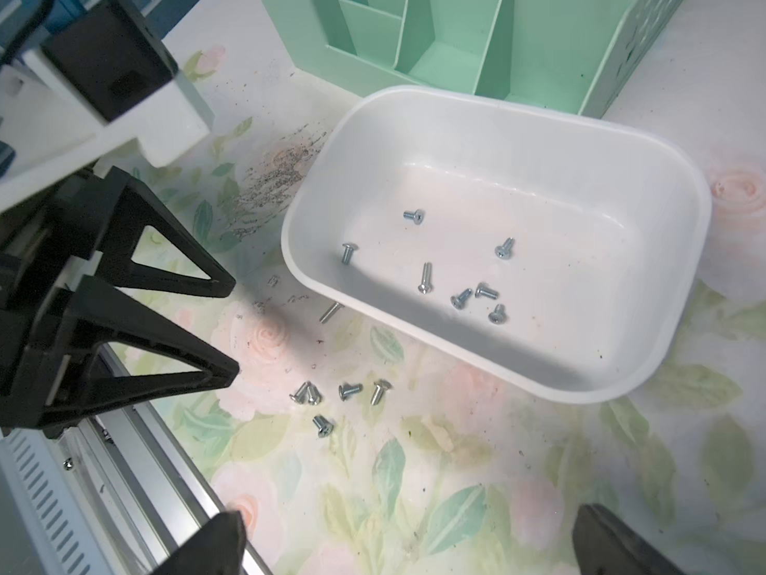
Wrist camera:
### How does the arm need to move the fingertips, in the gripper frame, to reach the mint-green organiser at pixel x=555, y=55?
Looks like 4.6 inches to the right, 5.4 inches up and 10.2 inches forward.

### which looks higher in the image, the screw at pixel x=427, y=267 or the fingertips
The screw at pixel x=427, y=267 is higher in the image.

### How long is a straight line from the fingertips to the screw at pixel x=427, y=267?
Something like 8.4 inches.

